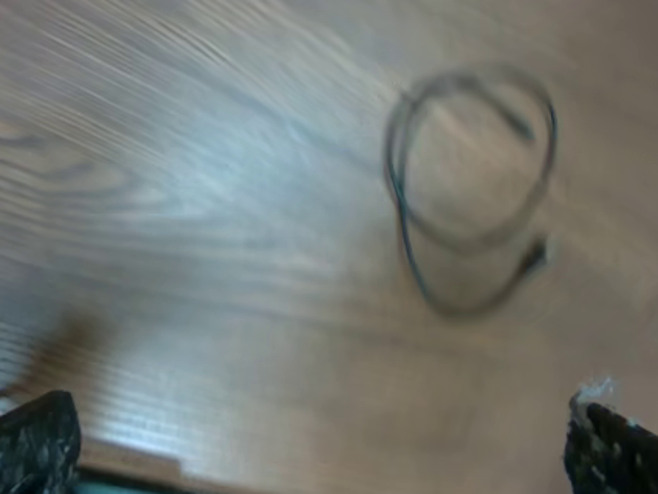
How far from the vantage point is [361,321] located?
42.6cm

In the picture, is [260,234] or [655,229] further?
[655,229]

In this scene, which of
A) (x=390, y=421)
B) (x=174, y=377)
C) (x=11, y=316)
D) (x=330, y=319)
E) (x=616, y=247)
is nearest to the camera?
(x=11, y=316)

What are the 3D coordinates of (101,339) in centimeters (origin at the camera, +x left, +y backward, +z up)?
(16.1, -35.4, -6.6)

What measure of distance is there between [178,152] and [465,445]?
14.68 inches

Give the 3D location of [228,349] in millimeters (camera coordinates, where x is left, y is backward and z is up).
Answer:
(77, -388, -79)

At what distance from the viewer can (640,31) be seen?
1.642 feet

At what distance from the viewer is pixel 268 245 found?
0.389 meters

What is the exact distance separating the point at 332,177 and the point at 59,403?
326 mm

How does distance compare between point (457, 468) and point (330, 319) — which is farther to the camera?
point (457, 468)

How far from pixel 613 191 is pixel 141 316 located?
46.6 centimetres

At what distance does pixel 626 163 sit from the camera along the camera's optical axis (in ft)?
1.688

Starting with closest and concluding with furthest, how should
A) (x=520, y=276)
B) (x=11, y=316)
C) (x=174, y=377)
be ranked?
(x=11, y=316)
(x=174, y=377)
(x=520, y=276)

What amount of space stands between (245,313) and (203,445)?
108 mm

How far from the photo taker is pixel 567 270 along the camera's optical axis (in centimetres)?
50.2

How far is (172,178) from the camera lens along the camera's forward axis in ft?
1.176

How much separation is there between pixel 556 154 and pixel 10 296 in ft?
1.544

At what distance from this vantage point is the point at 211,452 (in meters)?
0.393

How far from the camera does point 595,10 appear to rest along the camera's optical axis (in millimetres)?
477

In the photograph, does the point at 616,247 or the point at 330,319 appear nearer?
the point at 330,319

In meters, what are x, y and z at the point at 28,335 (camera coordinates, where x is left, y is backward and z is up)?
(0.202, -0.337, -0.060)

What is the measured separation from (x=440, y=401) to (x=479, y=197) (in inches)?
7.54

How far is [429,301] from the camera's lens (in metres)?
0.448
